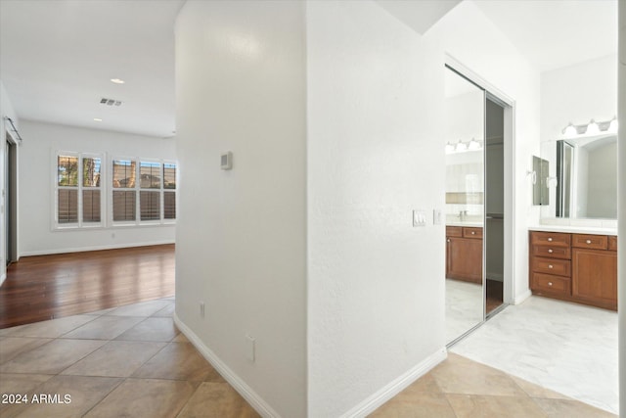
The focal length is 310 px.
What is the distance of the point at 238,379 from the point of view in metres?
1.90

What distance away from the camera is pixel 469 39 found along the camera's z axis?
8.80 feet

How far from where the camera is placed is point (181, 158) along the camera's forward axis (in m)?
2.80

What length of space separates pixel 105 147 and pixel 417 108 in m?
7.96

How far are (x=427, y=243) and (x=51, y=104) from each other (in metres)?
6.65

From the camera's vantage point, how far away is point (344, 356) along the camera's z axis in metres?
1.58

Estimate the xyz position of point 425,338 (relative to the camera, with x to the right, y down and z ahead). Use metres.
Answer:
(0.79, 0.91, 2.15)

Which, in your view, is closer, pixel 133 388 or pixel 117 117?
pixel 133 388

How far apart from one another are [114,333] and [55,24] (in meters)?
2.99

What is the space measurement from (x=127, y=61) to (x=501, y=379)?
487 cm

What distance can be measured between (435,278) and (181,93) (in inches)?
105

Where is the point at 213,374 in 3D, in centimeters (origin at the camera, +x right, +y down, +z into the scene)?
(-68, 113, 209)

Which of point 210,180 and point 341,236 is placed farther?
point 210,180

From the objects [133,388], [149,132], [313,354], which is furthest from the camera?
[149,132]

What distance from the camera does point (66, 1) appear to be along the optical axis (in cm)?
262

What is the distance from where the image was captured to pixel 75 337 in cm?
268

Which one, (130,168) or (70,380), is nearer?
(70,380)

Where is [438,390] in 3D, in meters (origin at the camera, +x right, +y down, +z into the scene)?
(0.79, 1.14, 1.93)

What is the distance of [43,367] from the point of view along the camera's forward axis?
7.20 ft

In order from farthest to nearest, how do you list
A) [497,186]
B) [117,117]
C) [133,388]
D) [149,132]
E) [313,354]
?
1. [149,132]
2. [117,117]
3. [497,186]
4. [133,388]
5. [313,354]

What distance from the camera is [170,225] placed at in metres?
8.60

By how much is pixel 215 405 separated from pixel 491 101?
12.1 feet

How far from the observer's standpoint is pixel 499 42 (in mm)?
3129
